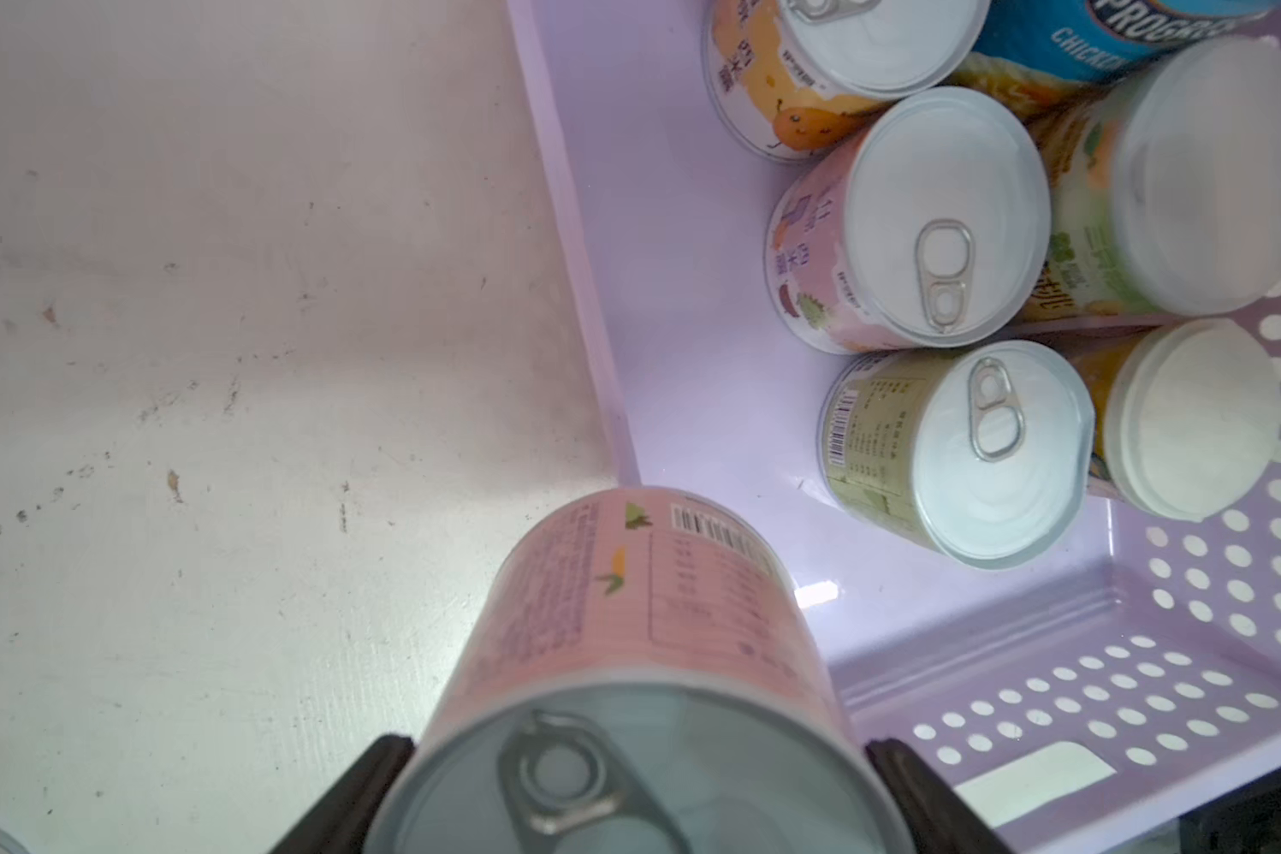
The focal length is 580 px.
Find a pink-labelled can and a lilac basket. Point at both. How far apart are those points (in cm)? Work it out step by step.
Pink-labelled can: at (909, 232), depth ≈ 18.4 cm
Lilac basket: at (1165, 645), depth ≈ 26.5 cm
Offset across the image ≈ 21.7 cm
Depth offset = 26.5 − 18.4 = 8.1 cm
Total distance = √(offset across the image² + depth offset²) = √(21.7² + 8.1²) = 23.2 cm
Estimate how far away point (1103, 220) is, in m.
0.180
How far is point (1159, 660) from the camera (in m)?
0.259
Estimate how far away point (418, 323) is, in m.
0.214
